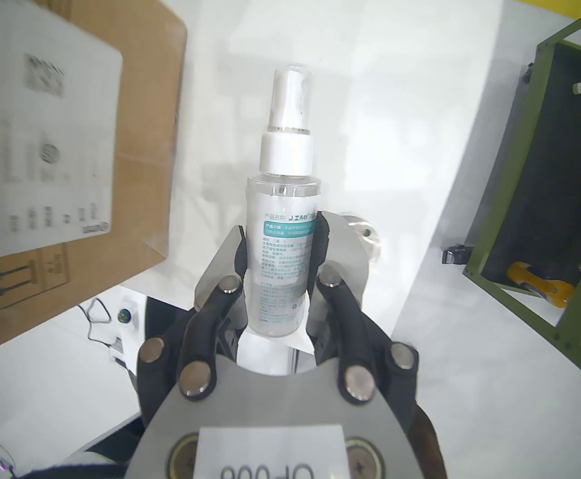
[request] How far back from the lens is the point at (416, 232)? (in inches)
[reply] It's 7.1 in away.
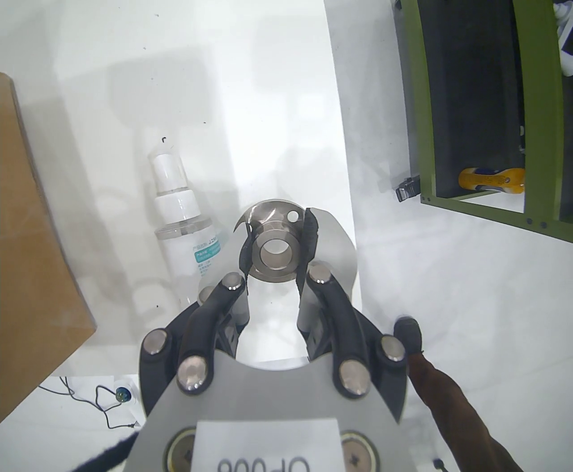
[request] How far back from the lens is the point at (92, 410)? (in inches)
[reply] It's 43.4 in away.
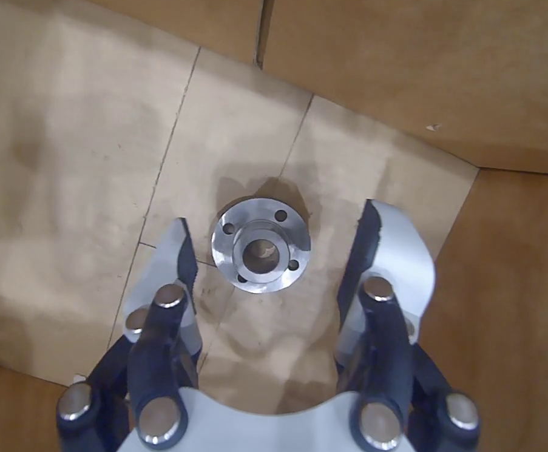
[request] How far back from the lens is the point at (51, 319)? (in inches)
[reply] It's 6.8 in away.
